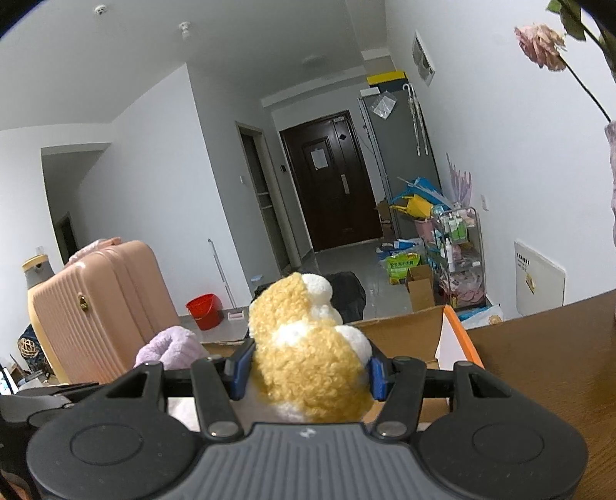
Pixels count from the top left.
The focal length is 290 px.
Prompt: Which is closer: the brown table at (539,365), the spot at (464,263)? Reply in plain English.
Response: The brown table at (539,365), it seems.

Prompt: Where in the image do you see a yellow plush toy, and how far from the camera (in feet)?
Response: (312,362), 0.3 feet

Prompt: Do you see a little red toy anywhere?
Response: nope

